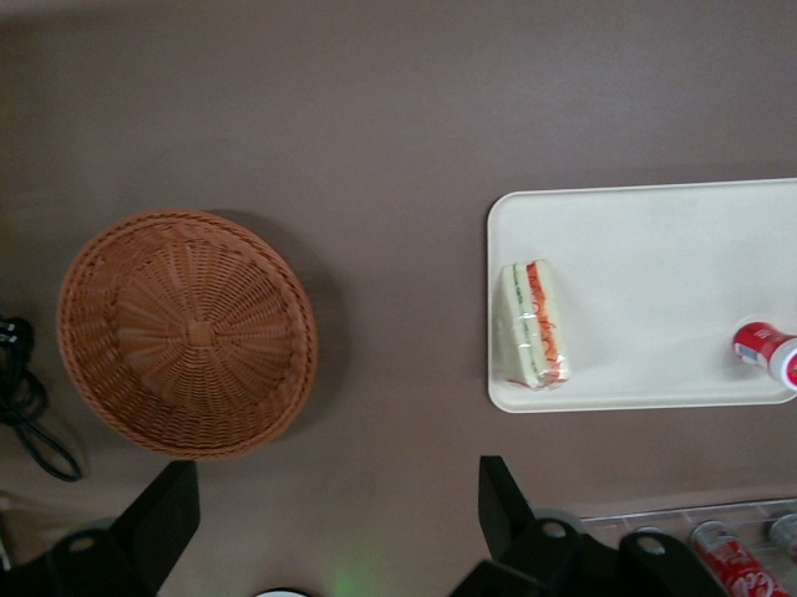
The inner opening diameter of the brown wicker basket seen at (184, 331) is 27 cm.
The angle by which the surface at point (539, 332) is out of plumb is 46°.
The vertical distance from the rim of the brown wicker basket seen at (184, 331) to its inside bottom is 5 cm.
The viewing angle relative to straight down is 14°.
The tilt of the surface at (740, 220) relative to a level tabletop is 1°.
